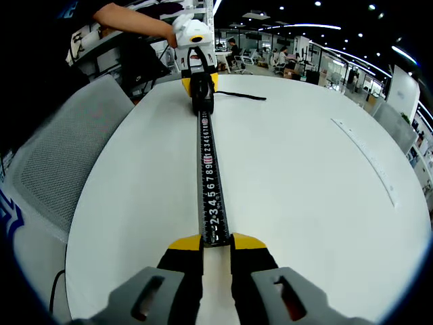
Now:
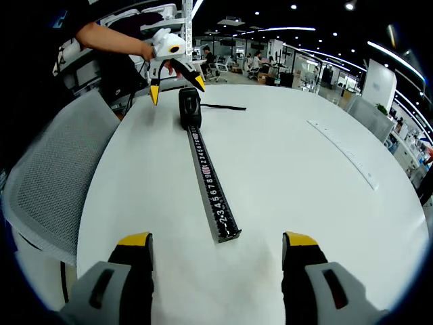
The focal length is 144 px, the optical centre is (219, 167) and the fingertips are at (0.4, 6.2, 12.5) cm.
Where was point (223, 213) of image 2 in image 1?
[216, 213]
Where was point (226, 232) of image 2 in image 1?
[214, 237]
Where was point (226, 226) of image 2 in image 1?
[216, 230]
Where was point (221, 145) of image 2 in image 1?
[232, 135]
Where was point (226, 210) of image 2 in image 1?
[221, 210]
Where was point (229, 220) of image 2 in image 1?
[221, 223]
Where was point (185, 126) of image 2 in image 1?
[196, 111]
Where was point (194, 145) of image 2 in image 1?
[200, 131]
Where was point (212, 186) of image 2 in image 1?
[210, 179]
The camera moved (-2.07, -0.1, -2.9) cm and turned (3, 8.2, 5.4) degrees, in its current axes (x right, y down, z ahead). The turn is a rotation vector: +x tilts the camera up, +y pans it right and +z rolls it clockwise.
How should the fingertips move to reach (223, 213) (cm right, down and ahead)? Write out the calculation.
Same point in image 1: (216, 213)
Lens distortion: small
Without the rotation = (216, 213) rotated by (-3, -8.2, -5.4) degrees = (200, 223)
Shift in x = 200 - 223 = -23 px
Pixels from centre = 200 - 219 = -19 px
Depth = (focal length * move right - pixels from centre * move ahead) / shift = (144 * (-2.07) - (-19) * (-2.9)) / (-23) = (-298.08 - 55.1) / (-23) = -353.18 / (-23) = 15.4 cm
Right of the camera: about 0.5 cm
Down from the camera: about 5.1 cm
Offset = (right, down, depth) - fingertips = (0.5, 5.1, 15.4) - (0.4, 6.2, 12.5) = (0.1, -1.1, 2.9) cm
If I closed now, would that point be between the fingertips? no
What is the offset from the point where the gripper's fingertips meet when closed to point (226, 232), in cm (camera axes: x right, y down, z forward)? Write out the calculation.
Same point in image 1: (214, 237)
Lens distortion: small
Without the rotation = (214, 237) rotated by (-3, -8.2, -5.4) degrees = (200, 249)
Shift in x = 200 - 226 = -26 px
Pixels from centre = 200 - 219 = -19 px
Depth = (focal length * move right - pixels from centre * move ahead) / shift = (144 * (-2.07) - (-19) * (-2.9)) / (-26) = (-298.08 - 55.1) / (-26) = -353.18 / (-26) = 13.6 cm
Right of the camera: about 0.8 cm
Down from the camera: about 6.7 cm
Offset = (right, down, depth) - fingertips = (0.8, 6.7, 13.6) - (0.4, 6.2, 12.5) = (0.4, 0.5, 1.1) cm
If I closed now, would that point be between the fingertips? maybe
